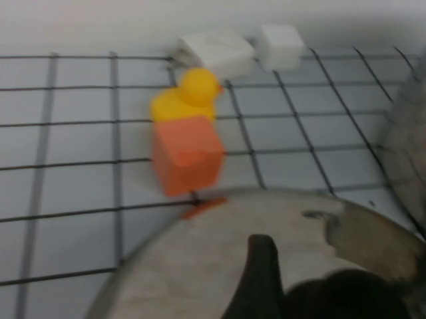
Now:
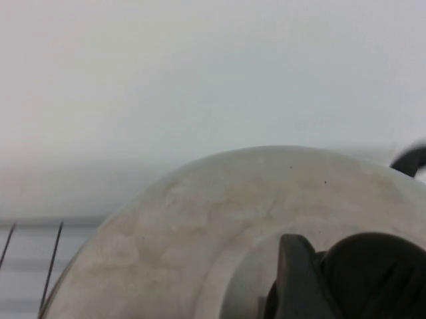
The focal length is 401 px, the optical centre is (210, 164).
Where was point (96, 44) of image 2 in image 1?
out of view
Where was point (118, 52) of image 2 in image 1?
out of view
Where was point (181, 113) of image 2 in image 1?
out of view
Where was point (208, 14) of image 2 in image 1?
out of view
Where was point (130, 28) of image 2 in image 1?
out of view
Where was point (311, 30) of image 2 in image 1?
out of view
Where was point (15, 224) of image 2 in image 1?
out of view
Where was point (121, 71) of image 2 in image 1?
out of view
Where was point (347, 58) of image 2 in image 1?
out of view
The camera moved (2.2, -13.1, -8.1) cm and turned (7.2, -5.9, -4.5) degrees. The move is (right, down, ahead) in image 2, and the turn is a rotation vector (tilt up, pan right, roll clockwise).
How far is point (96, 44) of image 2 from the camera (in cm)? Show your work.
In image 1: out of view, so can't triangulate
Depth ≈ 33.3 cm
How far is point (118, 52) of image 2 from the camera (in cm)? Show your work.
In image 1: out of view, so can't triangulate
Depth ≈ 34.2 cm
